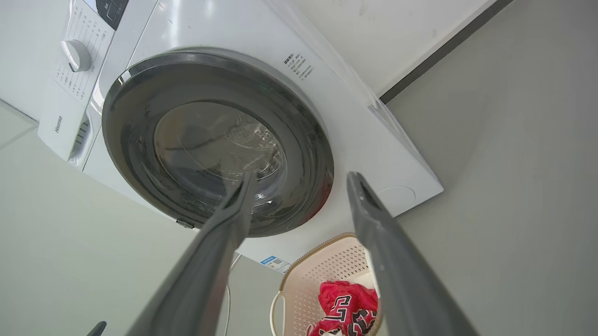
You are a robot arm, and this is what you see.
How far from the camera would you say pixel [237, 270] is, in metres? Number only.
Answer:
1.247
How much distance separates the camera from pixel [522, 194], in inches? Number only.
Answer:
18.4
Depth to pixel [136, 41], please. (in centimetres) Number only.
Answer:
38.3
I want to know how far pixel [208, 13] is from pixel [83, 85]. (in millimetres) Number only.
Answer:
308
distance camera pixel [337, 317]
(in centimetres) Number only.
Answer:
51.6
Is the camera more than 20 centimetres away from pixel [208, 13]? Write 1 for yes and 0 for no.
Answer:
1
